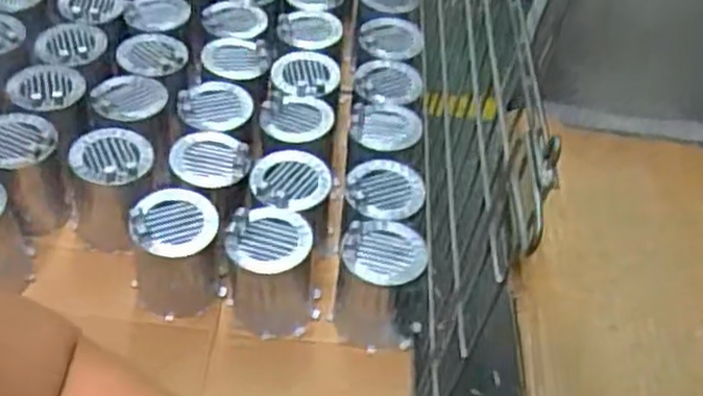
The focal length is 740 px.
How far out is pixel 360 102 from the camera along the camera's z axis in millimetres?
894

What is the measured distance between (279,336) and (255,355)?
0.033 m

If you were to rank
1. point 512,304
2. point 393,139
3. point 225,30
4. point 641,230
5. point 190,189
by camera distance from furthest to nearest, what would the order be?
1. point 225,30
2. point 393,139
3. point 190,189
4. point 641,230
5. point 512,304

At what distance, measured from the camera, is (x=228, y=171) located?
2.655 feet

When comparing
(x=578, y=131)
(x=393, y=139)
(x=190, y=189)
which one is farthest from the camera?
(x=393, y=139)

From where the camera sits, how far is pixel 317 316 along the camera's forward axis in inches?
31.66

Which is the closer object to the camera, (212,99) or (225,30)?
(212,99)

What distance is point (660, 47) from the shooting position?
63.6 cm

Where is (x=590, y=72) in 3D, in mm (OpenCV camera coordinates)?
(208, -108, 657)

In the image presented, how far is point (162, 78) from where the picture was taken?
3.001 feet

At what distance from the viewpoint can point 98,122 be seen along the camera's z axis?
0.841 metres

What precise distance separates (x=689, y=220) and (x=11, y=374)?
49.6 cm

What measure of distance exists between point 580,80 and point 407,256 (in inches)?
9.00

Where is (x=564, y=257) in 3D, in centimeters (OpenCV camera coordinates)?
(15.1, 4.3, 52.6)

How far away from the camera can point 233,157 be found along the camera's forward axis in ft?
2.678

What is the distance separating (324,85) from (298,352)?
337mm

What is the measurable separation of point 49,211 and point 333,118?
34.5cm

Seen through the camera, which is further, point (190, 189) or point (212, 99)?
point (212, 99)

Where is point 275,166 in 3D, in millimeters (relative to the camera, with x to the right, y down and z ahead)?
(-85, -35, 822)

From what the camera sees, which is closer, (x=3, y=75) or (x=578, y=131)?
(x=578, y=131)

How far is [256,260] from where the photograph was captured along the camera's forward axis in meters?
0.723

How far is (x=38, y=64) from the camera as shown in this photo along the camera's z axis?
906mm

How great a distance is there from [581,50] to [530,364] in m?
0.294
